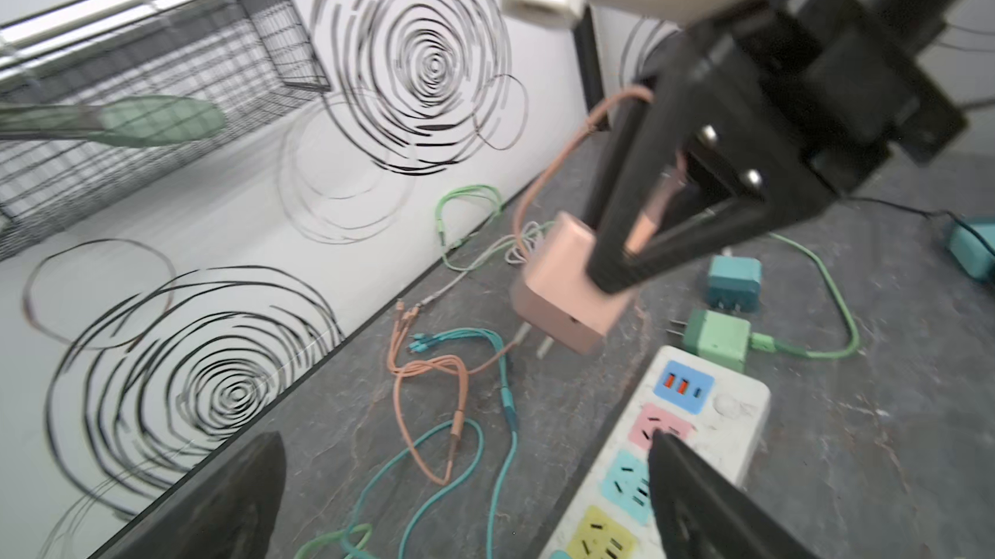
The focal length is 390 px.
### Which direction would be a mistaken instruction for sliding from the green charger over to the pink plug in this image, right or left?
Right.

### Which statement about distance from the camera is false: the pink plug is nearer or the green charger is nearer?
The green charger is nearer.

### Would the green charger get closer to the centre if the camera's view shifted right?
Yes.

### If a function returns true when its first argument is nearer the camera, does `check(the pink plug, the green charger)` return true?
Yes.

